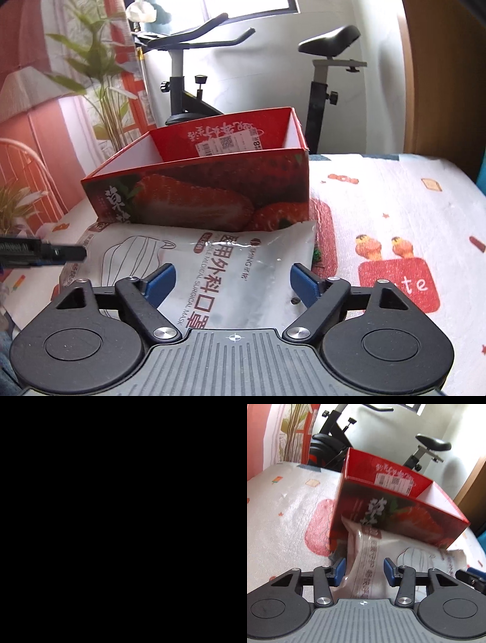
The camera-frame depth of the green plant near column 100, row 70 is 53.3 cm.
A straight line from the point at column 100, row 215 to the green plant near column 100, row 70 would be 56.9 cm long.
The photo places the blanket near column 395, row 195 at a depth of 30.4 cm.
